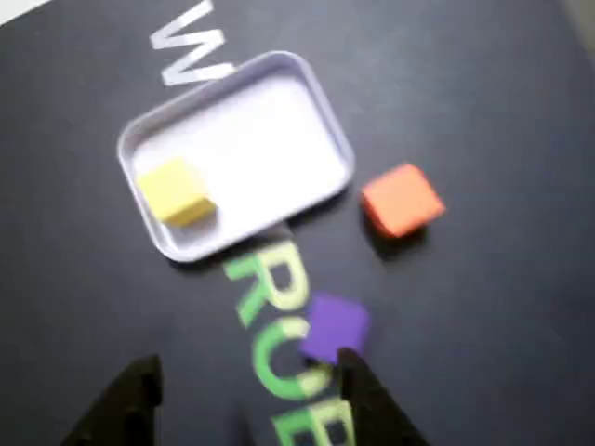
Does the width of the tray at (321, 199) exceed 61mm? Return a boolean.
True
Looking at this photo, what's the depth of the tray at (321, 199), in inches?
I'd say 7.0in.
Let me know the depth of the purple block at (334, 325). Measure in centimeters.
16.0cm, roughly.
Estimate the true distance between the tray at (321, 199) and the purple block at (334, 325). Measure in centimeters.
They're about 6.7cm apart.
